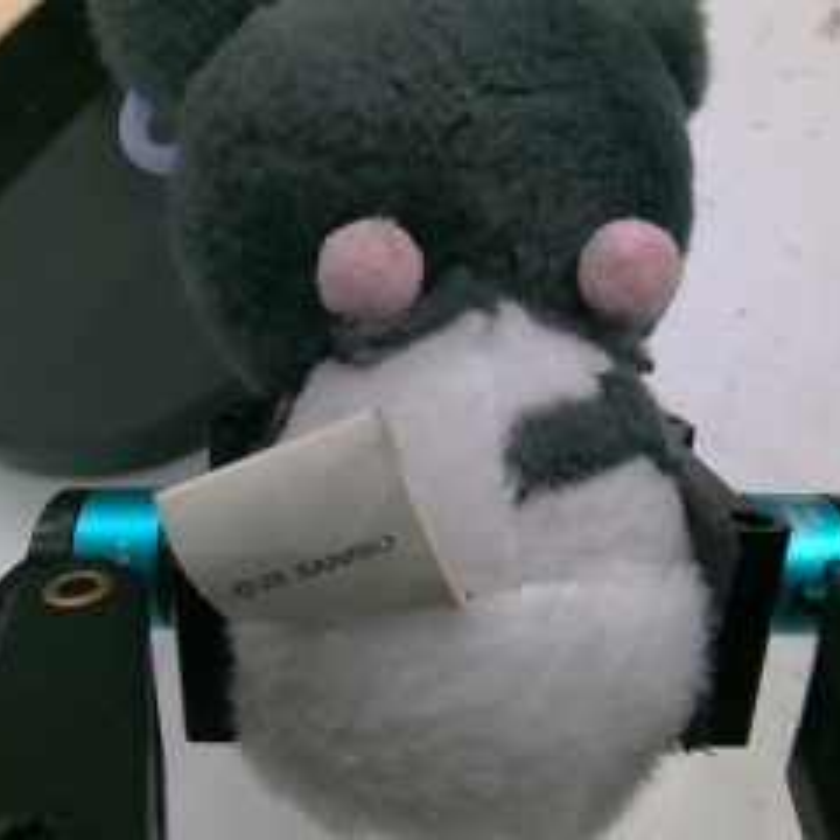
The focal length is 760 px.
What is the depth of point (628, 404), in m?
0.063
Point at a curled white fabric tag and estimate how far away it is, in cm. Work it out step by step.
Location: (302, 547)
Edge pixels: (269, 453), (335, 622)
Size in pixels = √((335 − 269)² + (622 − 453)²) = 181 px
True size ≈ 1.4 cm
Distance from the camera = focal length × true size / size in pixels = 760 × 1.4 / 181 = 5.9 cm
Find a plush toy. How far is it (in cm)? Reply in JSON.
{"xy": [432, 180], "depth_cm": 6.7}
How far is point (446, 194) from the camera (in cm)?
6.7
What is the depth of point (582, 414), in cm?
6.1
